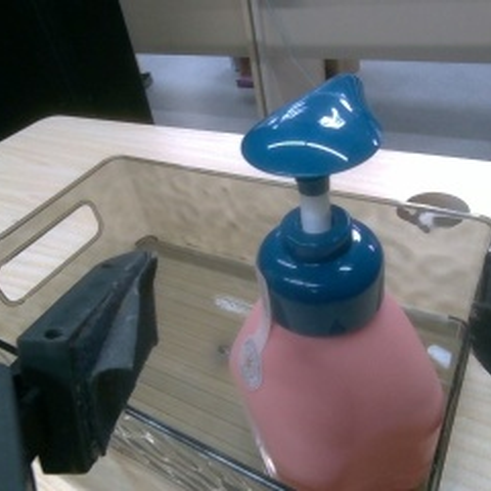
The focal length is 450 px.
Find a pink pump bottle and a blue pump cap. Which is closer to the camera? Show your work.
Pink pump bottle: at (332, 369), depth ≈ 12.8 cm
Blue pump cap: at (314, 138), depth ≈ 10.2 cm
Depths: 10.2 < 12.8
Answer: blue pump cap
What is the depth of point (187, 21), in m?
1.715
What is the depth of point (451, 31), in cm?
132.8
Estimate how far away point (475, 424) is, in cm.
21.6
